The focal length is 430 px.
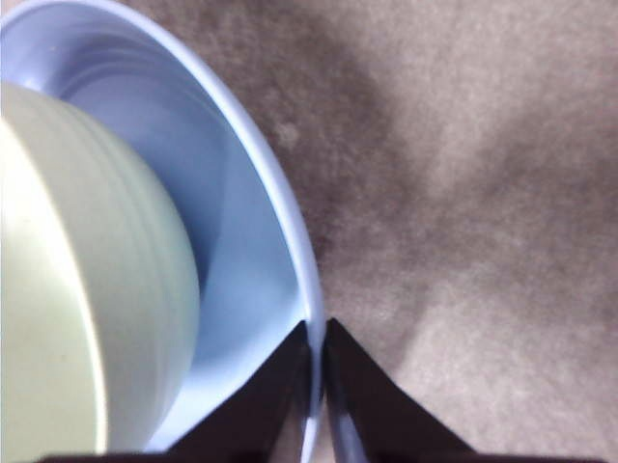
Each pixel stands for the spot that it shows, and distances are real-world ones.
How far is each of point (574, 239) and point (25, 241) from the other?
18.9 cm

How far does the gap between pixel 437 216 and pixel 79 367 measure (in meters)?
0.144

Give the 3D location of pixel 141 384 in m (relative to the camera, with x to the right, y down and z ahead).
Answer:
(-0.042, 0.037, 0.104)

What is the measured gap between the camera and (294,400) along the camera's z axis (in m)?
0.088

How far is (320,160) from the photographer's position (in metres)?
0.140

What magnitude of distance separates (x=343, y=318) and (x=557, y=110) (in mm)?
87

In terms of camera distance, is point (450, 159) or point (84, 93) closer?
point (450, 159)

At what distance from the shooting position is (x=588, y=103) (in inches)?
4.18

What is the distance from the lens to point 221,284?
151mm

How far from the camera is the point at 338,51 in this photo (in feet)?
0.432

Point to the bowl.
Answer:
(68, 288)

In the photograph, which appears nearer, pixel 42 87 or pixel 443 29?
pixel 443 29

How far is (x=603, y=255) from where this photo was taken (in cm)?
11.0

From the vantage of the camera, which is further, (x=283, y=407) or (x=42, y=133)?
(x=42, y=133)

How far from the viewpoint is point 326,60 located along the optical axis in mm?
134

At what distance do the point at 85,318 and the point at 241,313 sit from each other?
63 millimetres

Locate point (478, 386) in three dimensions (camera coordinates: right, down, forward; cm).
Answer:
(4.8, 4.7, 13.0)

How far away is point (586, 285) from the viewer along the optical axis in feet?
0.370

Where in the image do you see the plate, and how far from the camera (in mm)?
[241,241], 143 mm
